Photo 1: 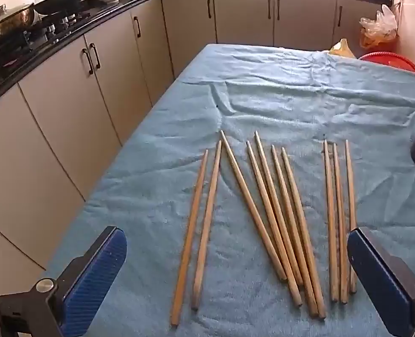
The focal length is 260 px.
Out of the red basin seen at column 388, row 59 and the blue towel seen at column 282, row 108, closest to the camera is the blue towel.
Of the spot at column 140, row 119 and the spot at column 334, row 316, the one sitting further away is the spot at column 140, row 119.
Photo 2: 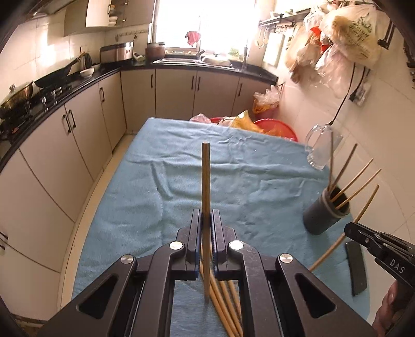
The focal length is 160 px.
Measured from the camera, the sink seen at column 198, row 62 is 126 centimeters away.
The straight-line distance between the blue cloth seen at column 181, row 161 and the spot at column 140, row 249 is 24 centimeters.
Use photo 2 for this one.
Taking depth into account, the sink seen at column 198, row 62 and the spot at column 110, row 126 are 102 centimeters apart.
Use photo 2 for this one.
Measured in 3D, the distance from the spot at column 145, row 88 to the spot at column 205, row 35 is 94 centimeters.
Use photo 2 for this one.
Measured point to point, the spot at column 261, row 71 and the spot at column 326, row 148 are 146 centimeters apart.
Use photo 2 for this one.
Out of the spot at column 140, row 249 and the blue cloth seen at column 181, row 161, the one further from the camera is the blue cloth seen at column 181, row 161.
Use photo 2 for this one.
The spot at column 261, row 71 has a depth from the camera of 143 centimeters.
